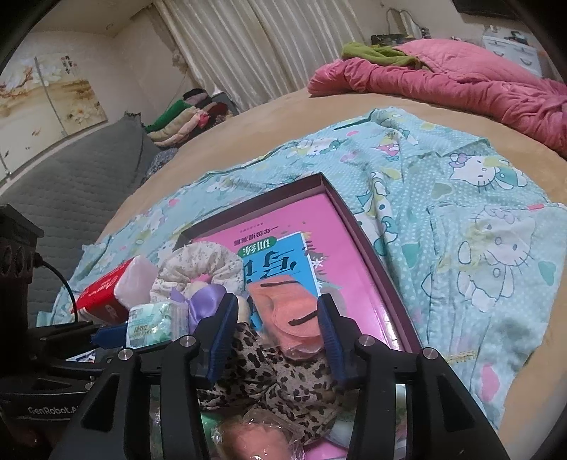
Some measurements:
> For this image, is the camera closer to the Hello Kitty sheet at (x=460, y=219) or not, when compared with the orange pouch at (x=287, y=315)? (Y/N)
N
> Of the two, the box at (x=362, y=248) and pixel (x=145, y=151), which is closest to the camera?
box at (x=362, y=248)
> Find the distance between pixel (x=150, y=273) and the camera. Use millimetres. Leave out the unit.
226
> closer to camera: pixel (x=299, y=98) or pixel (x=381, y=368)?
pixel (x=381, y=368)
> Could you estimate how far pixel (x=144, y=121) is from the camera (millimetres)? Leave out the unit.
1879
